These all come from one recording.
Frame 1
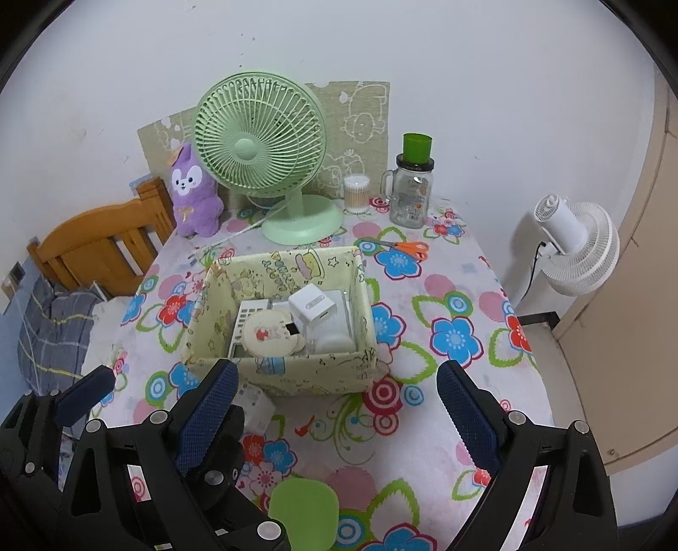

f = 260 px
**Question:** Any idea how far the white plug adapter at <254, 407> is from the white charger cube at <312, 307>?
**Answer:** ~5.1 inches

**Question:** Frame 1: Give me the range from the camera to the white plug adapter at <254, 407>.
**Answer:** ~9.3 inches

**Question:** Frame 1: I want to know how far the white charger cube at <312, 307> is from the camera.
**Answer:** ~11.9 inches

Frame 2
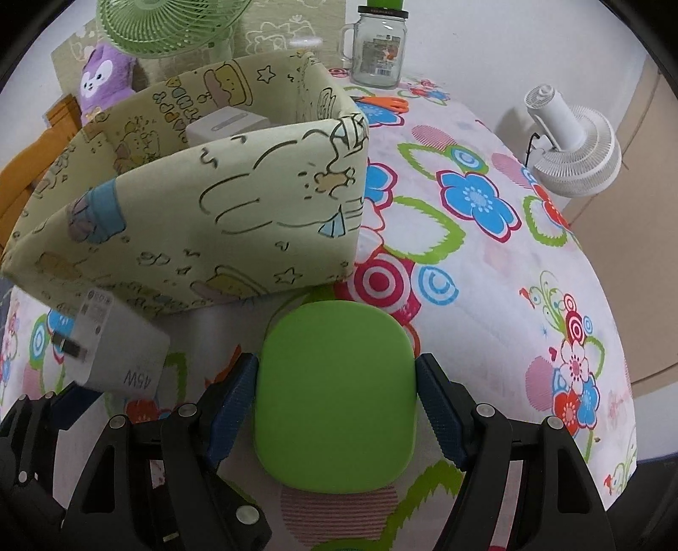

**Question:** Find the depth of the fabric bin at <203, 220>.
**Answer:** ~3.1 inches

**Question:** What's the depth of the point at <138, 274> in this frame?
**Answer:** ~3.5 inches

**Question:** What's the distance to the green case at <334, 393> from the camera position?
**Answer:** ~4.2 inches

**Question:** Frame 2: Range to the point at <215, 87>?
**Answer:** ~5.4 inches

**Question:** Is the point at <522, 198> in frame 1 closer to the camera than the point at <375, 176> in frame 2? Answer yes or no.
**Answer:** No

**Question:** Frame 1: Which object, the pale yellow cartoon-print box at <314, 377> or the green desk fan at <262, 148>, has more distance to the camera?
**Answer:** The green desk fan

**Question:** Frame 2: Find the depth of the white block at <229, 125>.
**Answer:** ~4.9 inches

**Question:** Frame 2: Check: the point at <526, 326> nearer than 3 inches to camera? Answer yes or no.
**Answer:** No

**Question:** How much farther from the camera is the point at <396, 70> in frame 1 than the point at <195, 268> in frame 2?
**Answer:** 11.1 inches

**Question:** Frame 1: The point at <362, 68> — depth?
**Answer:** ~14.9 inches

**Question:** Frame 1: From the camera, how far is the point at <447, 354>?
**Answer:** ~12.6 inches

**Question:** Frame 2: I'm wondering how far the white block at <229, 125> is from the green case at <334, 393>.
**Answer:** ~6.2 inches

